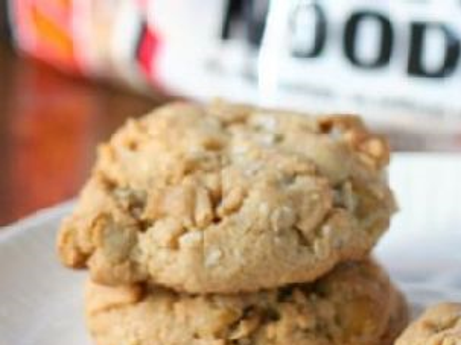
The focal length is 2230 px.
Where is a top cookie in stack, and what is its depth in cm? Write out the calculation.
Position in the image: (235, 245)
Edges: (58, 239), (371, 248)
Span in pixels = √((371 - 58)² + (248 - 239)²) = 313 px
Actual span ≈ 6.4 cm
Depth = focal length × actual span / span in pixels = 2230 × 6.4 / 313 = 45.6 cm
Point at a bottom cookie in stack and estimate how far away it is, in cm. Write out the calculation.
Position in the image: (250, 327)
Edges: (95, 336), (405, 318)
Span in pixels = √((405 - 95)² + (336 - 318)²) = 311 px
Actual span ≈ 6.4 cm
Depth = focal length × actual span / span in pixels = 2230 × 6.4 / 311 = 45.9 cm
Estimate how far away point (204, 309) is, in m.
0.46
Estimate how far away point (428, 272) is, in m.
0.52
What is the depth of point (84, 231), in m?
0.44
